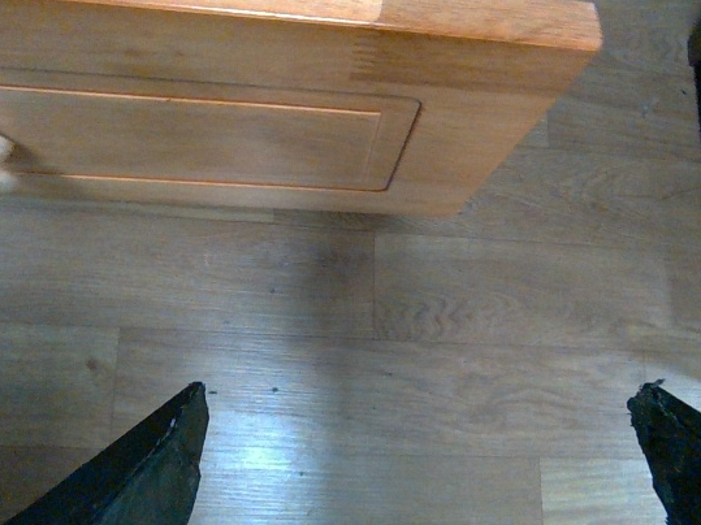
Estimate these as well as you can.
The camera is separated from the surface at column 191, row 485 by 9.1 cm.
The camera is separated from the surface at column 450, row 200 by 23.0 cm.
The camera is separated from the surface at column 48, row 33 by 12.6 cm.
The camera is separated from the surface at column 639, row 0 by 62.5 cm.
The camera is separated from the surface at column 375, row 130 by 16.8 cm.
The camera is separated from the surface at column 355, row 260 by 51.4 cm.
